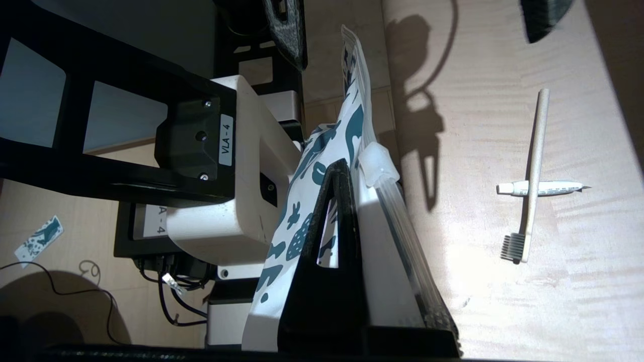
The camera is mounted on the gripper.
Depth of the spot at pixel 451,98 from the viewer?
35.5 cm
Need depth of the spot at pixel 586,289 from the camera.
27.6 cm
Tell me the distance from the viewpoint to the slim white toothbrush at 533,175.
29.9 cm
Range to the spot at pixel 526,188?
30.1 cm
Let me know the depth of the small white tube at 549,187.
29.5 cm
